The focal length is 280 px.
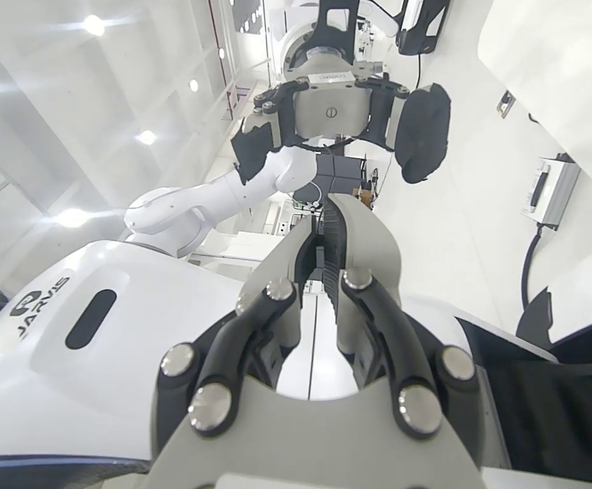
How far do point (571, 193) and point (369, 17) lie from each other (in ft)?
8.154

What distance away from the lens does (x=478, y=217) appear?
156.7cm

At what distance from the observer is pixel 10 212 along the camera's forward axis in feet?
13.699

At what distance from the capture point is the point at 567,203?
0.972m

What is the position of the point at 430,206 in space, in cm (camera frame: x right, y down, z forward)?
(116.9, -34.2, 227.1)

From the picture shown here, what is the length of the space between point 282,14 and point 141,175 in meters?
6.419

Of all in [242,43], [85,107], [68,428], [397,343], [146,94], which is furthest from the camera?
[242,43]

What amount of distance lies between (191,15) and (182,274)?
303.05 inches

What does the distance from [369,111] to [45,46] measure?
563.8 cm

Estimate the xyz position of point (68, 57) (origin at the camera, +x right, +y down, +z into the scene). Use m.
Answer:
(-3.327, -2.778, 4.075)

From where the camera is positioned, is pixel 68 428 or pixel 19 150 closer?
pixel 68 428

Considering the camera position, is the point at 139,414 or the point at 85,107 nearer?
the point at 139,414

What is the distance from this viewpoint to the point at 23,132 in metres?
3.968

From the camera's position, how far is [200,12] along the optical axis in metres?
6.021

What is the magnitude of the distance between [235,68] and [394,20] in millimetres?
6483

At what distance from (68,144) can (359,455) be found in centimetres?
579.8

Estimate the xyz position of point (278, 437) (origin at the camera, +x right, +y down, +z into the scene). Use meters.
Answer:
(-0.003, 0.037, 0.061)

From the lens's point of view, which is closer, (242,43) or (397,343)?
(397,343)

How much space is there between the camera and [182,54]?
5839 millimetres

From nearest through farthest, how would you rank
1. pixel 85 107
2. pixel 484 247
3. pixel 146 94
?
pixel 484 247 < pixel 85 107 < pixel 146 94

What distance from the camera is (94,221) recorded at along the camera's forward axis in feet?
17.266

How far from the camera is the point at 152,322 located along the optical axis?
0.373 m

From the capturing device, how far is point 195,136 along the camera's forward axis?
6.891 m
